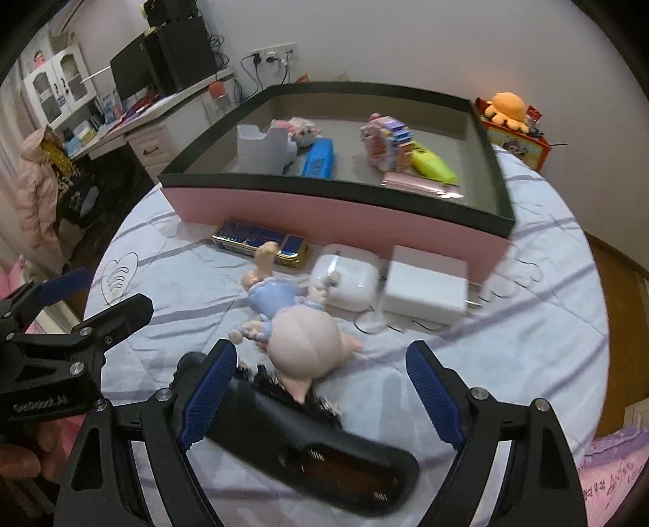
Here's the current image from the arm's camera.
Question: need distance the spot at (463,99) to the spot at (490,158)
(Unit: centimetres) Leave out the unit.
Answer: 14.4

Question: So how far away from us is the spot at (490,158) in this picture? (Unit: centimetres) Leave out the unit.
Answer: 15.1

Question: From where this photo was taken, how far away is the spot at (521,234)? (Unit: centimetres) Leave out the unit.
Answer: 16.5

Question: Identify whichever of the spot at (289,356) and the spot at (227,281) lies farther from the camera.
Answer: spot at (227,281)

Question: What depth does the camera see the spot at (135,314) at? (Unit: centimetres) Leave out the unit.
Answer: 10.6

